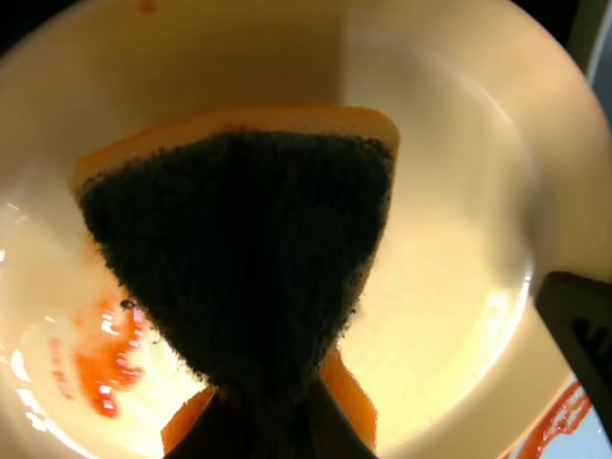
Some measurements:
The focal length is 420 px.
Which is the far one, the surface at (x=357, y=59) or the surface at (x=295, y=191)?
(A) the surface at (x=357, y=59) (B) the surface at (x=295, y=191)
(A)
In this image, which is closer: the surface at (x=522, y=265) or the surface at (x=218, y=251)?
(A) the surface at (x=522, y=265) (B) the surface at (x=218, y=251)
(B)
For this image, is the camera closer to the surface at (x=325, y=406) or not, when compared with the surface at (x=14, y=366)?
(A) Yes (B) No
(A)
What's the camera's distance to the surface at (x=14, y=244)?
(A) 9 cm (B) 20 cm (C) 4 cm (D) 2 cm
(A)
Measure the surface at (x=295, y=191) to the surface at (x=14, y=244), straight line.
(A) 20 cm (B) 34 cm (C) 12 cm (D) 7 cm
(D)
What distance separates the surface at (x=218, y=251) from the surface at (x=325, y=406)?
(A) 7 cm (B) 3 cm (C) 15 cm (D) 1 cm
(B)
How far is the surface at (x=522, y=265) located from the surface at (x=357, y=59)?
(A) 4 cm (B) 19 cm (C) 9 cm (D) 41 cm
(C)
